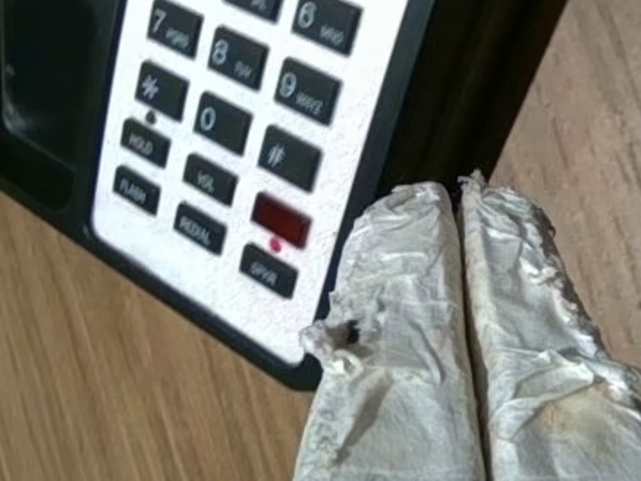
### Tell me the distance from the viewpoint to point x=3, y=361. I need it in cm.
~32.2 centimeters

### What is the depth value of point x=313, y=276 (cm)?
~20.5 centimeters

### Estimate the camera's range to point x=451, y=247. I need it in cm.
~10.6 centimeters

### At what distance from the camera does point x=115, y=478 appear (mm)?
~294 millimeters

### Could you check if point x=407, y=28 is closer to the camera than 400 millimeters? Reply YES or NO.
YES

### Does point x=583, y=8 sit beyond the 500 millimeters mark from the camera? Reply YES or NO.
NO

